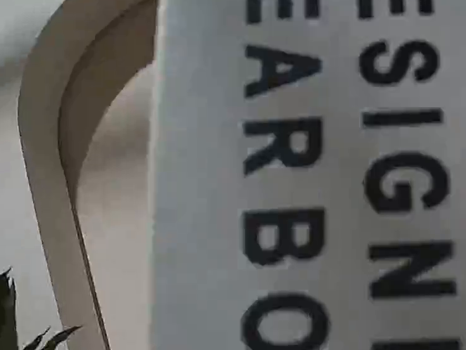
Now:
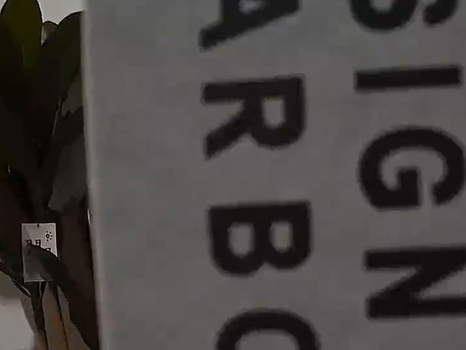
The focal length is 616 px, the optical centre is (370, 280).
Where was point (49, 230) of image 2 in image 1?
out of view
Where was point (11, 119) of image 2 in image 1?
out of view
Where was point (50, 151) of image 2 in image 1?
out of view
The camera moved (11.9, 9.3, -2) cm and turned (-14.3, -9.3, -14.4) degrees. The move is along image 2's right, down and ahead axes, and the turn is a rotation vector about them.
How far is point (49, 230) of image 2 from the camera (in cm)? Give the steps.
In image 1: out of view, so can't triangulate
Depth ≈ 130.1 cm
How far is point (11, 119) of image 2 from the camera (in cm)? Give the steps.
In image 1: out of view, so can't triangulate
Depth ≈ 118.3 cm
